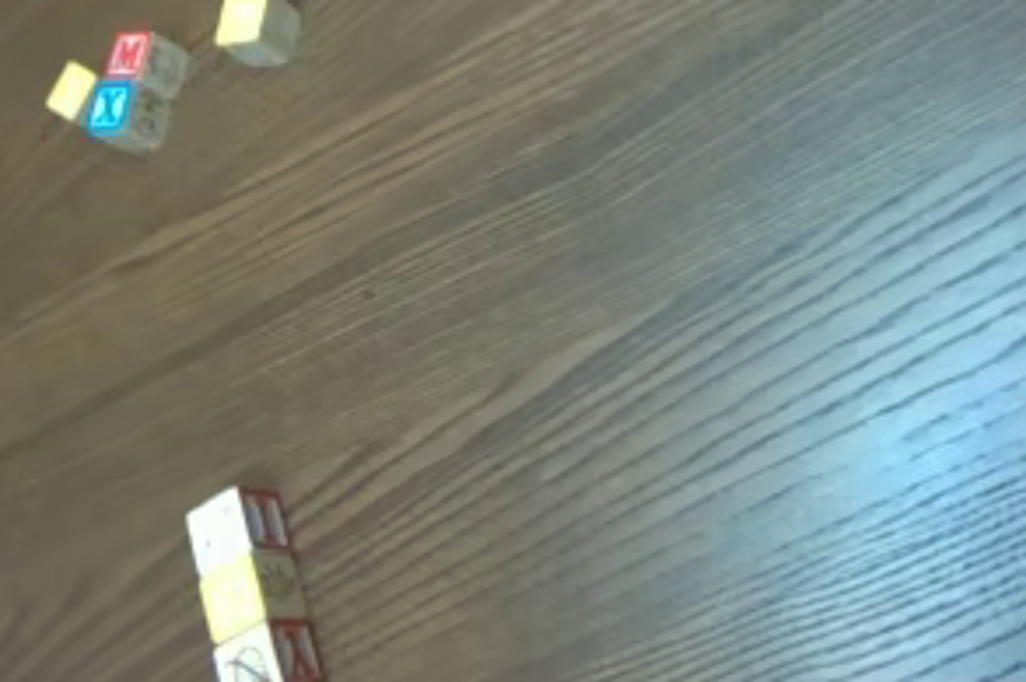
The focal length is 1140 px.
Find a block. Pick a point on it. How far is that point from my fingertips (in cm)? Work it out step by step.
Where the fingertips would meet: pixel (474, 625), depth ~ 9.5 cm
Block: pixel (264, 662), depth ~ 46.6 cm
Ahead = object depth - fingertip depth = 46.6 - 9.5 = 37.1 cm
Right of the fingertips ~ -8.7 cm
Down from the fingertips ~ 15.2 cm
Total distance = sqrt(ahead**2 + right**2 + down**2) = sqrt(37.1**2 + (-8.7)**2 + 15.2**2) = 41.0 cm
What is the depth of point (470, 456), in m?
0.480
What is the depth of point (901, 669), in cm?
37.2
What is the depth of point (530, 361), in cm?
48.0
